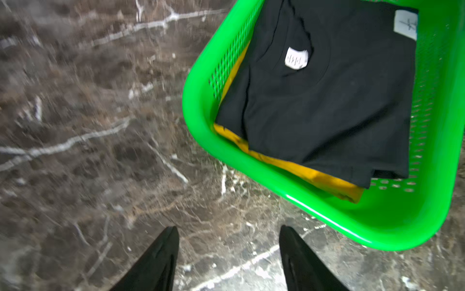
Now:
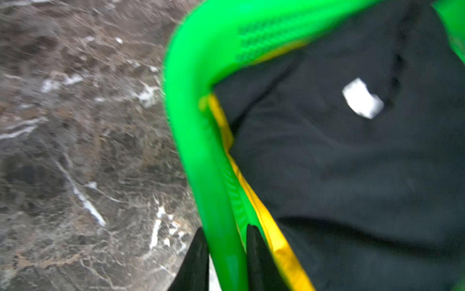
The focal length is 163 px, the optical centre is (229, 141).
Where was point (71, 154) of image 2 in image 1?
[156, 137]
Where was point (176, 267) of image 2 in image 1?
[242, 205]
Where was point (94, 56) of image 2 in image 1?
[158, 69]
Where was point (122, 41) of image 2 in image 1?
[175, 56]
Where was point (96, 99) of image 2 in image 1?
[166, 98]
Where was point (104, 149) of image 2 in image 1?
[177, 131]
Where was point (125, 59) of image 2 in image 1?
[180, 68]
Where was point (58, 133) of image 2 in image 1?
[144, 124]
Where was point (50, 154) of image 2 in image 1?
[142, 139]
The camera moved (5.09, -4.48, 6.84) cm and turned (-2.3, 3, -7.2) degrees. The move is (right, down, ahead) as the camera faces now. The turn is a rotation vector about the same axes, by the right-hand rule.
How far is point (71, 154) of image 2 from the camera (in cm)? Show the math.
Match in image 1: (156, 137)
Lens distortion: small
Without the rotation = (156, 137) rotated by (2.3, -3, 7.2) degrees = (147, 120)
Disparity in x = 147 − 71 = 76 px
Pixels from centre = 147 − 229 = -82 px
Depth = (focal length × move right − pixels from centre × move ahead) / disparity = (163 × 5.09 − (-82) × 6.84) / 76 = (829.67 − (-560.88)) / 76 = 1390.55 / 76 = 18.3 cm
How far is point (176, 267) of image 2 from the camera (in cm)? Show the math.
Match in image 1: (242, 205)
Lens distortion: small, but non-square pixels can throw off triangulation
Depth ≈ 16.9 cm
